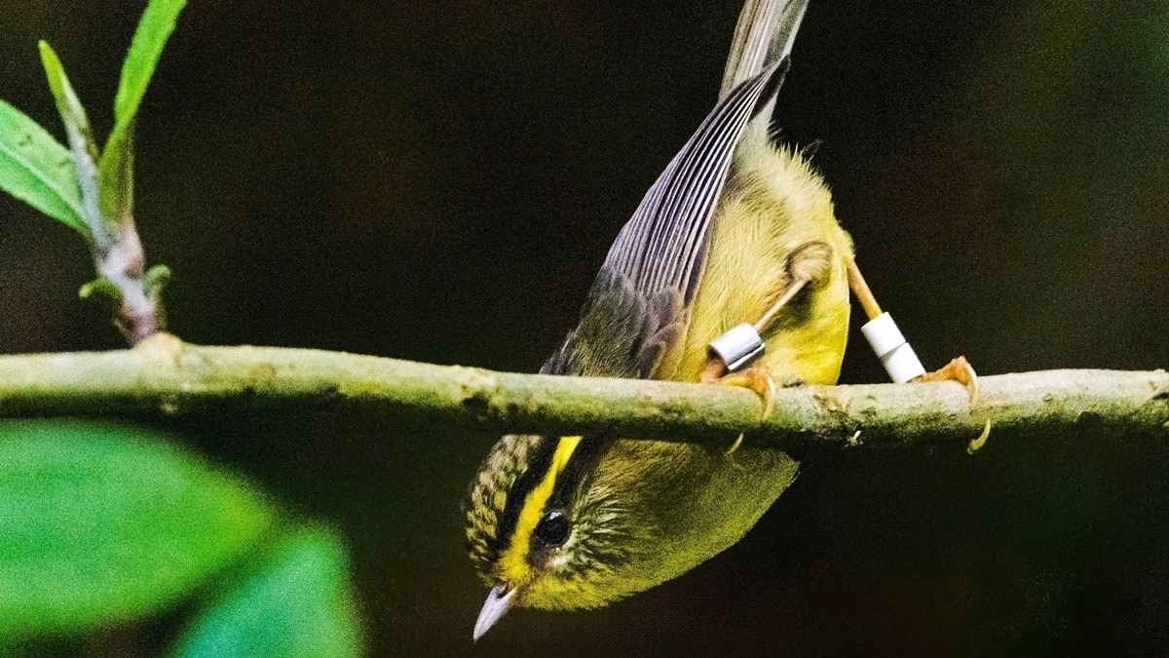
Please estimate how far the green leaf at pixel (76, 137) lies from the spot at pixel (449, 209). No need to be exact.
6 centimeters or so.
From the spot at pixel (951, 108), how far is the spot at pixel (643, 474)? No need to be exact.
About 8 centimeters, straight-line.
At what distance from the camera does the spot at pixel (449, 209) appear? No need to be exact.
Around 17 centimeters.
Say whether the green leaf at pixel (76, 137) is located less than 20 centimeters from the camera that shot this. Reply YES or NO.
YES.
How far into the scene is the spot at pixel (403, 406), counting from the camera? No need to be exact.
That's 13 centimeters.
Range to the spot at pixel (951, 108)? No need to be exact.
Close to 19 centimeters.
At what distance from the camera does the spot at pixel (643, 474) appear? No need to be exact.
The camera is 18 centimeters from the spot at pixel (643, 474).
